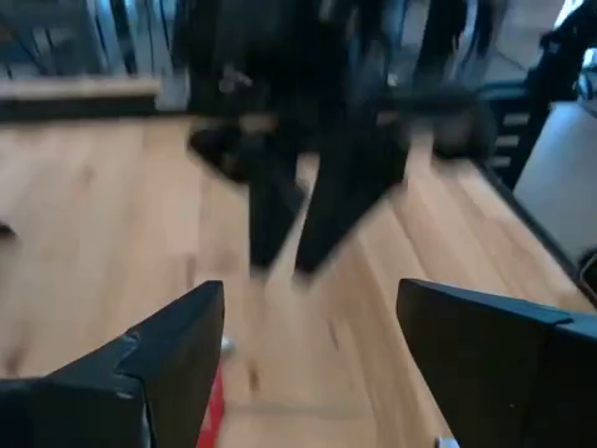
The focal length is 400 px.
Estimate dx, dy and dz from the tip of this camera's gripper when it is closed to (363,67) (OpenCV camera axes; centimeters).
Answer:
(2.9, -10.4, 11.0)

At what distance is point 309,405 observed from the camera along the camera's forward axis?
0.959ft

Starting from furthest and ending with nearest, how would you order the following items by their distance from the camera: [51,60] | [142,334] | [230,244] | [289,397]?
[51,60] → [230,244] → [289,397] → [142,334]

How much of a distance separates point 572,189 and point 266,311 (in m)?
2.043

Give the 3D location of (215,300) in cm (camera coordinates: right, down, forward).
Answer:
(-1.9, 1.7, 9.0)

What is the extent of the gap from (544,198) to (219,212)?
6.032ft

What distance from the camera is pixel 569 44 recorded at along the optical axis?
0.674m

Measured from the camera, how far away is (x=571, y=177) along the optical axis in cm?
199.9

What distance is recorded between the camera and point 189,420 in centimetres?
7.6

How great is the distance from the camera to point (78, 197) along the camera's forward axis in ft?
1.550

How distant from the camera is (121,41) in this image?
7.883ft

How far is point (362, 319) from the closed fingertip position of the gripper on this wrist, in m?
0.257

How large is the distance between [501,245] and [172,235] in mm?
351

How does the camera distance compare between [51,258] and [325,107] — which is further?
[51,258]

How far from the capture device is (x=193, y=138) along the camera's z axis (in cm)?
26.9

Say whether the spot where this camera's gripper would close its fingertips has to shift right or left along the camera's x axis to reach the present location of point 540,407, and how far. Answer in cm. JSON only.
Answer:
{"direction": "right", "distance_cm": 3.1}

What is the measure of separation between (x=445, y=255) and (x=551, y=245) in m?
0.119

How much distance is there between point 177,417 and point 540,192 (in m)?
2.147

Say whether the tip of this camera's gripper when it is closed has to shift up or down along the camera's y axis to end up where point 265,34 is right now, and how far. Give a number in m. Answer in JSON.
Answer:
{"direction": "up", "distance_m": 0.113}

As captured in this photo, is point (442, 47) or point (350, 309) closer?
point (350, 309)

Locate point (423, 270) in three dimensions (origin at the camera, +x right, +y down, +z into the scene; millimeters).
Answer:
(123, 46, 403)

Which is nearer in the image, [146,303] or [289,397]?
[289,397]

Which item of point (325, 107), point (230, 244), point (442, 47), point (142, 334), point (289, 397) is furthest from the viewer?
point (442, 47)

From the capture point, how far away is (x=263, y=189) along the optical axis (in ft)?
0.759

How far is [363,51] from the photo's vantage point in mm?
221

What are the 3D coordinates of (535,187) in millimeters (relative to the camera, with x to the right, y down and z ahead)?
(1106, -171, 1921)

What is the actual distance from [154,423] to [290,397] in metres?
0.255
